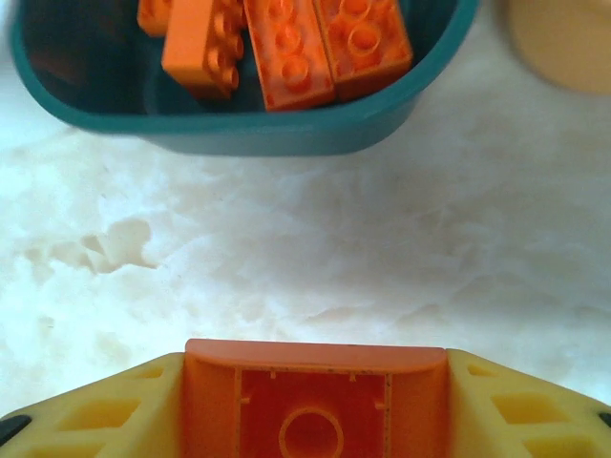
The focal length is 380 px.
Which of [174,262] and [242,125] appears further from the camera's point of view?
[174,262]

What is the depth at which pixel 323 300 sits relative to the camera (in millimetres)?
169

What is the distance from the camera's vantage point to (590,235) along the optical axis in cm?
15.2

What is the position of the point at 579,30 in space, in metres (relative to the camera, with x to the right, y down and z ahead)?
(0.114, -0.085, 0.155)

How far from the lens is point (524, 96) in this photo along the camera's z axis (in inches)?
6.40

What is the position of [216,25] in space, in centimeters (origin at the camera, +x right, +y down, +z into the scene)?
(-3.8, -8.9, 16.0)

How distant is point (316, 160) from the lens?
0.581ft

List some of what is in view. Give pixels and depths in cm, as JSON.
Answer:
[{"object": "orange-red lego", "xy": [315, 391], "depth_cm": 7.4}]

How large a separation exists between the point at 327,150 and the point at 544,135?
0.094 m

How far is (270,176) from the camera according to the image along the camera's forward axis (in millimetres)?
181

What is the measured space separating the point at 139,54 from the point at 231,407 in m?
0.183

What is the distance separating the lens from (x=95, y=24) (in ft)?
0.537

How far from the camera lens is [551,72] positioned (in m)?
0.156

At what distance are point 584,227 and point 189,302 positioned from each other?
0.177 meters

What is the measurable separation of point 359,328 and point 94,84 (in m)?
0.156

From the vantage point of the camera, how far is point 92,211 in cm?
19.8

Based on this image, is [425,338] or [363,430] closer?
[363,430]

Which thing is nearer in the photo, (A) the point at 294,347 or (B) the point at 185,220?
(A) the point at 294,347
